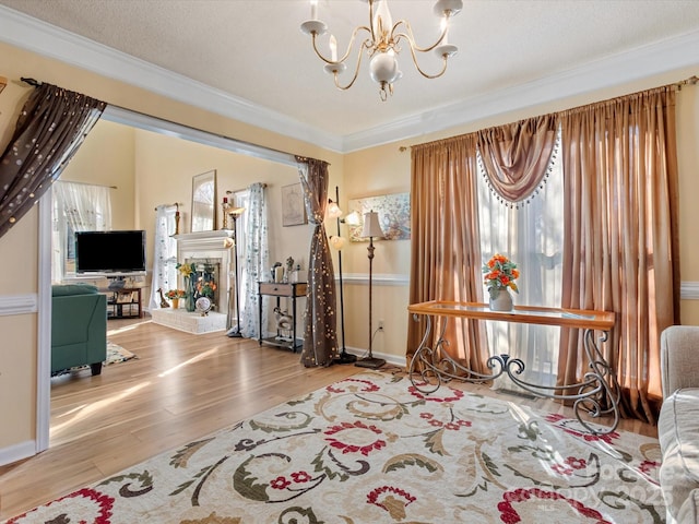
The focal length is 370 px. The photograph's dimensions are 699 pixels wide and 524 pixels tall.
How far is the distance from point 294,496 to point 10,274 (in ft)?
6.84

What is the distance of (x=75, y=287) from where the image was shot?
3773 mm

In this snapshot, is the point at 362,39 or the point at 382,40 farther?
the point at 362,39

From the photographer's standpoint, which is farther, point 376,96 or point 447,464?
point 376,96

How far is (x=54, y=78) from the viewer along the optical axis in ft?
7.73

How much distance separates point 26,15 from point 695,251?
14.9 ft

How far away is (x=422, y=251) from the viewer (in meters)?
3.75

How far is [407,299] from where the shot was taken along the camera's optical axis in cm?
400

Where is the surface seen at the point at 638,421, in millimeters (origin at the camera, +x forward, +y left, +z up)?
(2561, -2022, -1120)

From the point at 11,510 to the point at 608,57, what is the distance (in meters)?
4.55

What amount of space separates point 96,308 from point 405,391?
3.16m

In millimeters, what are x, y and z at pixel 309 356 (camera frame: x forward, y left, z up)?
(4016, 438, -1037)

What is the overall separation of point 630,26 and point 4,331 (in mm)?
4320

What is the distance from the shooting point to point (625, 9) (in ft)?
7.20

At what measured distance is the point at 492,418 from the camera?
8.59 ft

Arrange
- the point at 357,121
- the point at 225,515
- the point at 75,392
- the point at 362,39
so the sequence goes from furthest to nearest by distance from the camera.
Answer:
the point at 357,121 > the point at 75,392 > the point at 362,39 > the point at 225,515

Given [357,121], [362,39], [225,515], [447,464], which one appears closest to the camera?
[225,515]

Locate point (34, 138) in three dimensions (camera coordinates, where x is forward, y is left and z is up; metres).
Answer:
(2.18, 1.88, 0.74)

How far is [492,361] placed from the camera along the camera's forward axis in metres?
3.27

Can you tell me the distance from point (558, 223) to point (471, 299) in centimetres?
98

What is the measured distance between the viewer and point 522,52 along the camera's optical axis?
2676 millimetres

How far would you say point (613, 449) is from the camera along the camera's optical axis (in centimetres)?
218

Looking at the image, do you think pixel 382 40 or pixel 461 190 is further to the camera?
pixel 461 190
